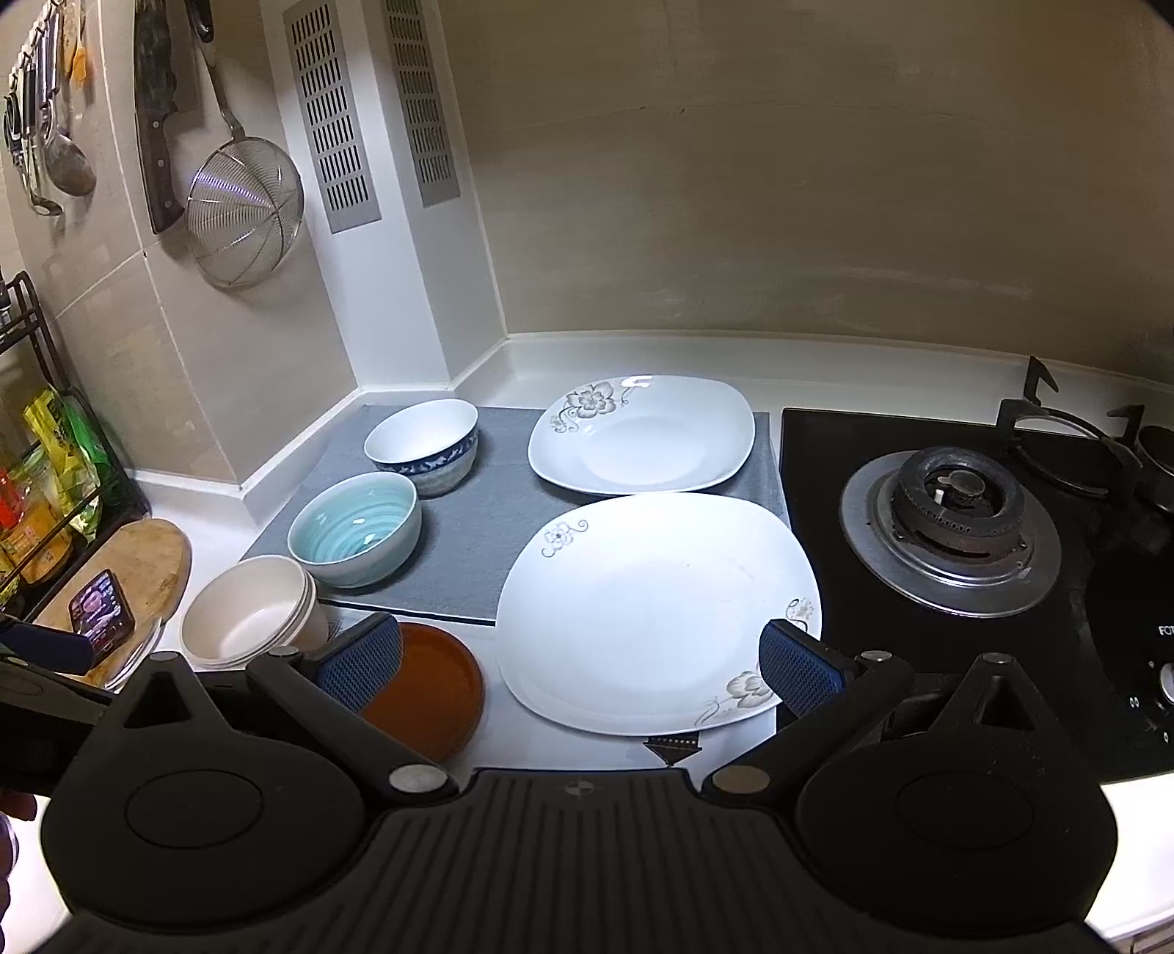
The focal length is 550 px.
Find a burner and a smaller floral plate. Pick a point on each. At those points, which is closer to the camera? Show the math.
Burner: pixel (954, 514), depth: about 34.3 cm
Smaller floral plate: pixel (642, 434), depth: about 54.9 cm
Depths: 34.3 < 54.9
Answer: burner
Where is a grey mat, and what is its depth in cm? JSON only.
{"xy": [469, 557], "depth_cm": 44.2}
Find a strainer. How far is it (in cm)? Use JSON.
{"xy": [243, 213], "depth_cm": 39.2}
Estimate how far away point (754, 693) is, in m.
0.287
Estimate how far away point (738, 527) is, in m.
0.385
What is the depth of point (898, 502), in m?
0.391
